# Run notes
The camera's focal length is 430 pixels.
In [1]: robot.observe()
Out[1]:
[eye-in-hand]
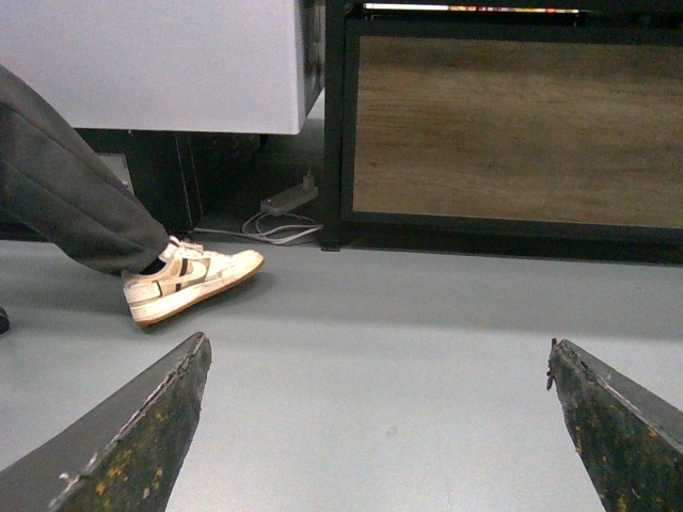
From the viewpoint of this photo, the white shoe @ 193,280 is eighty-eight centimetres away.
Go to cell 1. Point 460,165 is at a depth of ninety-four centimetres.
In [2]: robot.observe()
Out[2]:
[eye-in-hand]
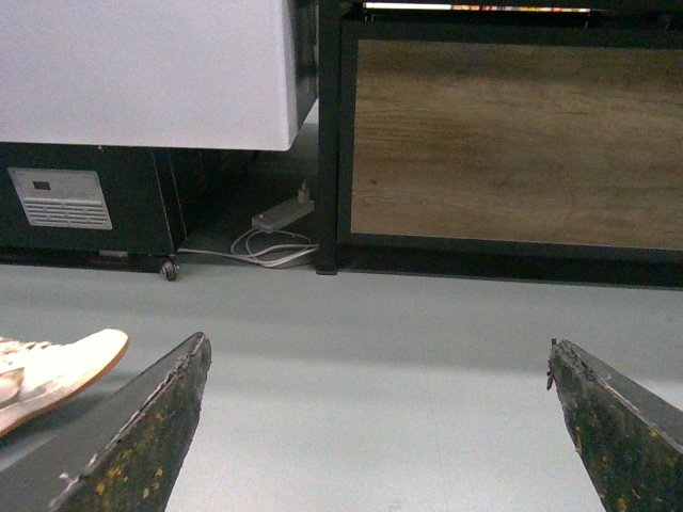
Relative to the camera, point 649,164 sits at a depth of ninety centimetres.
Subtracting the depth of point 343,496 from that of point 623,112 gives twenty-six centimetres.
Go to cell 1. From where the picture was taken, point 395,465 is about sixty-three centimetres away.
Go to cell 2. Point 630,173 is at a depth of ninety-two centimetres.
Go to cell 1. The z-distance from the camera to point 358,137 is ninety-two centimetres.
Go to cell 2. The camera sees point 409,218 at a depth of one hundred one centimetres.
